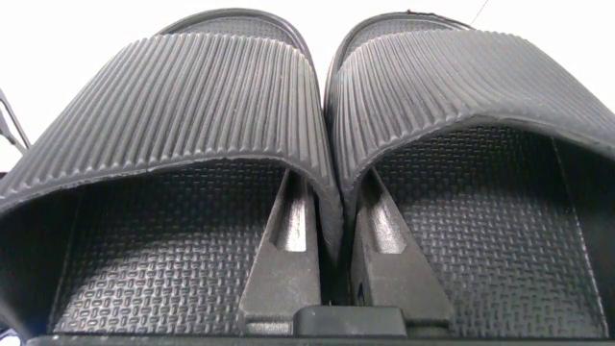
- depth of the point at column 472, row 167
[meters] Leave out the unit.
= 0.113
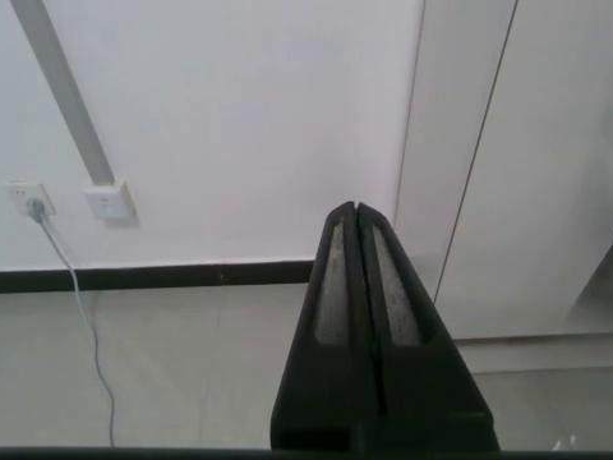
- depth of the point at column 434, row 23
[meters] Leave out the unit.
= 0.475
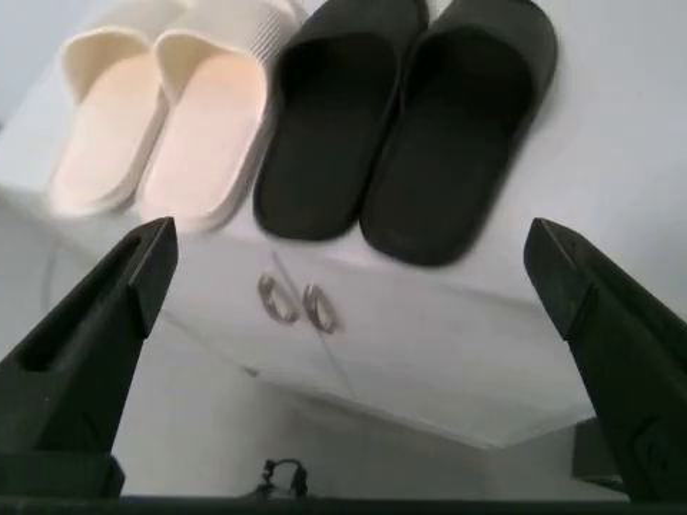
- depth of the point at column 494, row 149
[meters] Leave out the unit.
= 0.364
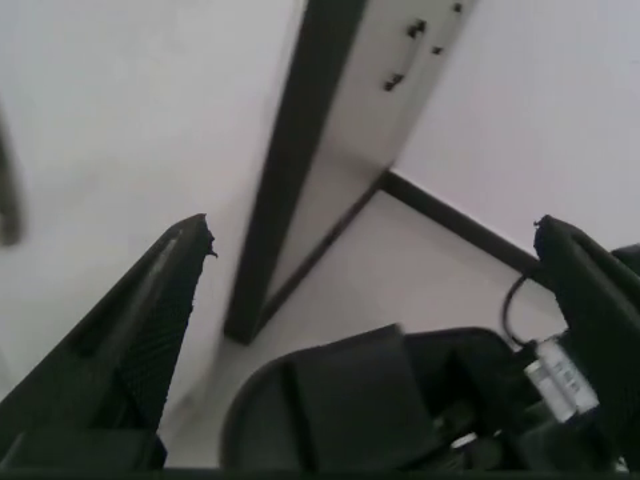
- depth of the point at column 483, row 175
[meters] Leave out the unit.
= 1.150
